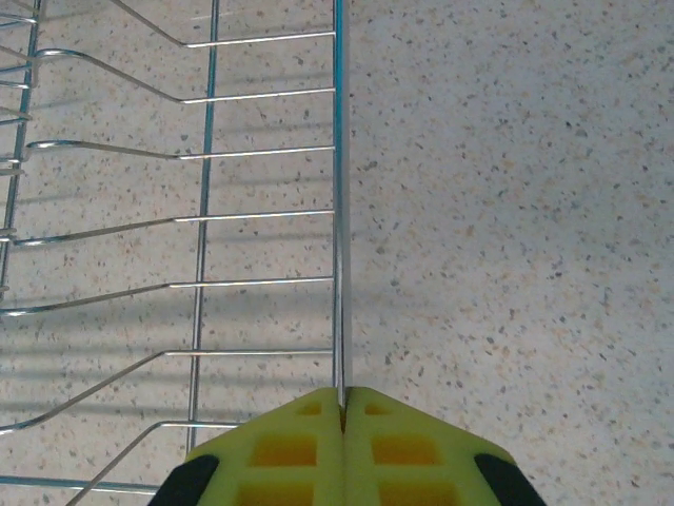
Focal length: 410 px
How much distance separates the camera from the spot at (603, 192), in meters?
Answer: 0.190
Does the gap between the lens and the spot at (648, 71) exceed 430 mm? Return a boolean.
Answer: false
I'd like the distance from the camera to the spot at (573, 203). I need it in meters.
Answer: 0.191
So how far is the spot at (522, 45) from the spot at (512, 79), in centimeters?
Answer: 1.9
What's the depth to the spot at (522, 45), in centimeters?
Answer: 20.7
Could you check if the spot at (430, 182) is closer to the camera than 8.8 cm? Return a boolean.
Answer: false
